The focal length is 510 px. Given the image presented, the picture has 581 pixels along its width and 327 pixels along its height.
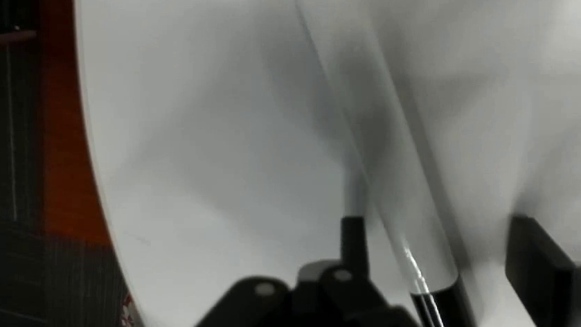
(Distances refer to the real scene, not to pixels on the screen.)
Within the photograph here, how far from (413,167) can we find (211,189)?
6.8 centimetres

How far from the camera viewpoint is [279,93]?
0.517 ft

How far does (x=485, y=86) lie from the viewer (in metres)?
0.146

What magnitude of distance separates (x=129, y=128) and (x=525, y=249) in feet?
0.422

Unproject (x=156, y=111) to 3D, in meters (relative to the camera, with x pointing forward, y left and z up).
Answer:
(0.166, 0.042, 0.016)

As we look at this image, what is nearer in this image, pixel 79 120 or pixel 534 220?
pixel 534 220

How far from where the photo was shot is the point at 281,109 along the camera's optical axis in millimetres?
159

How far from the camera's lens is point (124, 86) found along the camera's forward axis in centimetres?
16.4

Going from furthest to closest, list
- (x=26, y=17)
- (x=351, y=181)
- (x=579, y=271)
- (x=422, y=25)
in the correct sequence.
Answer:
(x=26, y=17), (x=351, y=181), (x=422, y=25), (x=579, y=271)

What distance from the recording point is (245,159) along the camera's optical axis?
0.167 meters

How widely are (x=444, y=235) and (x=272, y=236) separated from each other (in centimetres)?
5.9

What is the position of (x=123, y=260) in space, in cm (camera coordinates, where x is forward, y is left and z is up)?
(18.9, 6.0, -3.5)

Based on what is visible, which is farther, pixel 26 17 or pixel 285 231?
pixel 26 17

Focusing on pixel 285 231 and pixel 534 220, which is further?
pixel 285 231

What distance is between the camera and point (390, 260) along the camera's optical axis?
0.173 meters

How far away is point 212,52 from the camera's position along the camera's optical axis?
15.6 cm

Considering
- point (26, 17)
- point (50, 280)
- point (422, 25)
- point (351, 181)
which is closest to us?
point (422, 25)

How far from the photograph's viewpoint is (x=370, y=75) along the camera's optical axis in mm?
137

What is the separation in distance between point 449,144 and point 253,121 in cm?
6.2

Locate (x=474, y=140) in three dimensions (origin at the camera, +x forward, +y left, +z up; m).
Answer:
(0.153, -0.057, 0.007)

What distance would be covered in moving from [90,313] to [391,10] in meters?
1.230

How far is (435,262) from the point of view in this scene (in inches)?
5.87

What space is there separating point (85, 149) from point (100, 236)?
0.197 meters
